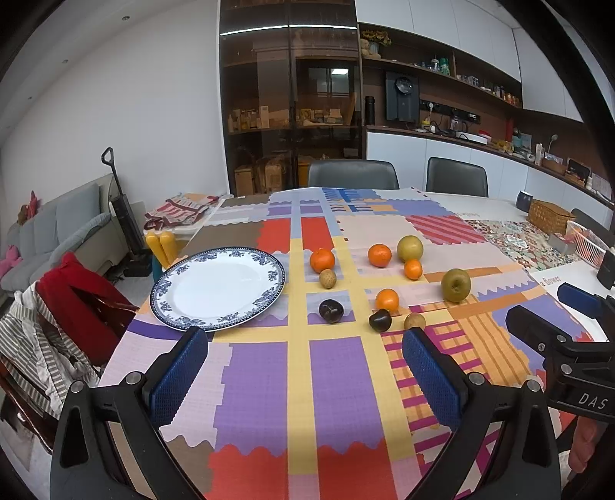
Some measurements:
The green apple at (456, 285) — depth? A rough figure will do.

11 in, roughly.

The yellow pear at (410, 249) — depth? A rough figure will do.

15 in, roughly.

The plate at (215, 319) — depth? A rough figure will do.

11 in, roughly.

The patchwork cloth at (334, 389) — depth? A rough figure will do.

8 in, roughly.

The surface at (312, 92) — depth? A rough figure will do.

50 in, roughly.

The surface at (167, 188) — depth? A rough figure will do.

64 in, roughly.

